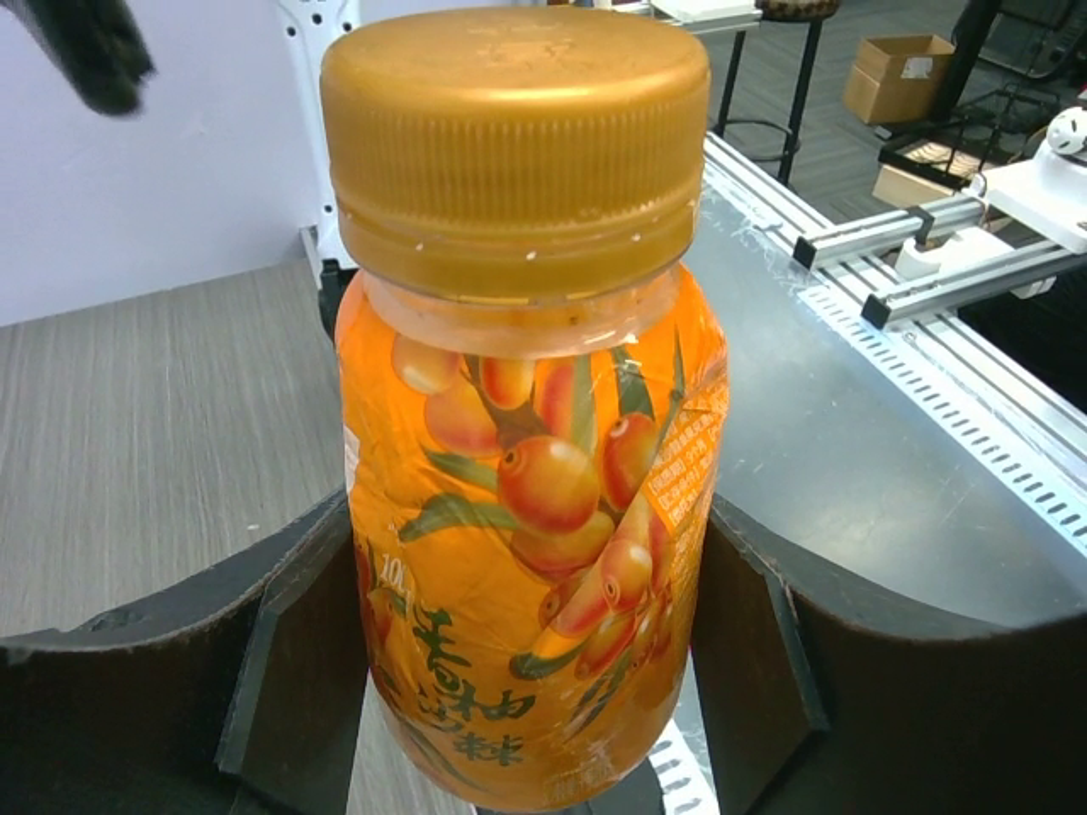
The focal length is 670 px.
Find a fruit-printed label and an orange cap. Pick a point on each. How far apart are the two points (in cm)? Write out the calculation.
Fruit-printed label: at (530, 493), depth: about 7.4 cm
Orange cap: at (515, 148), depth: about 5.6 cm
Gap in the image plane: about 3.1 cm
Depth gap = 7.4 - 5.6 = 1.8 cm
Straight-line distance = sqrt(gap in the image plane^2 + depth gap^2) = sqrt(3.1^2 + 1.8^2) = 3.6 cm
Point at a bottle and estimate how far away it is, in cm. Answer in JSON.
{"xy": [530, 340], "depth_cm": 6.8}
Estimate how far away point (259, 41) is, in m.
0.625
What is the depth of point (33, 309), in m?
0.694
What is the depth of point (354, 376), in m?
0.079
